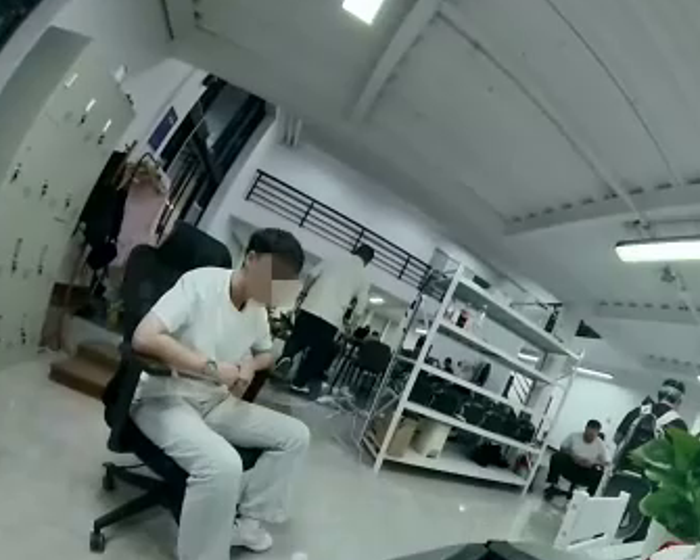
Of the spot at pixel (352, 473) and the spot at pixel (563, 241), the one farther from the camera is the spot at pixel (563, 241).
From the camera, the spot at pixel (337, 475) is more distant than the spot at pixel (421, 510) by 0.3m.
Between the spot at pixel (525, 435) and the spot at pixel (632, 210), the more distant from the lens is the spot at pixel (525, 435).
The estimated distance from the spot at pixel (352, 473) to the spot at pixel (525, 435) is 2.2m.
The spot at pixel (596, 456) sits 2.5m from the camera.
